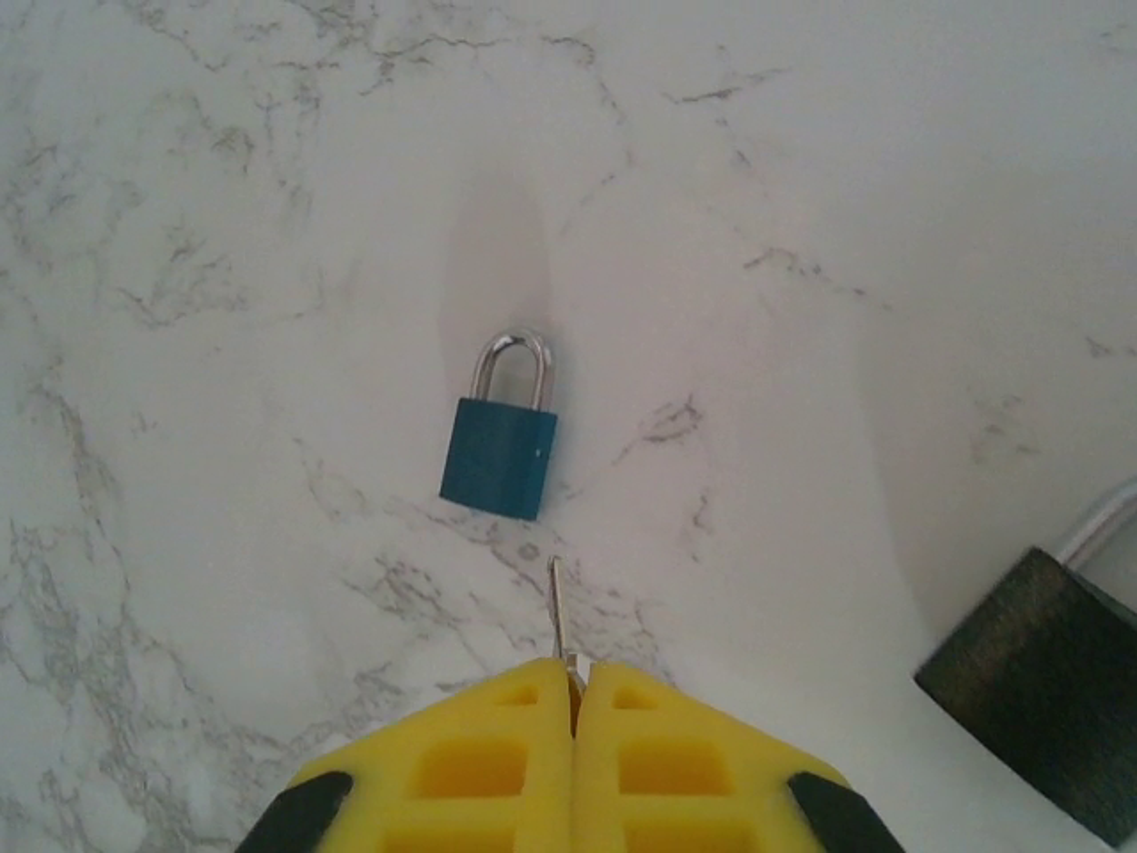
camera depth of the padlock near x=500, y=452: 0.15 m.
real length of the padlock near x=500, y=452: 0.04 m.
